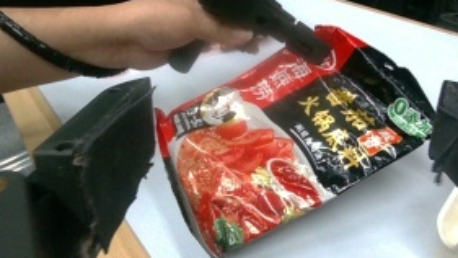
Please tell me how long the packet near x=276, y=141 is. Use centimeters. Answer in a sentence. Measured along its longest side, the packet near x=276, y=141 is about 20.7 centimeters.
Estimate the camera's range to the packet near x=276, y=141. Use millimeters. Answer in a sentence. The camera is separated from the packet near x=276, y=141 by 291 millimeters.
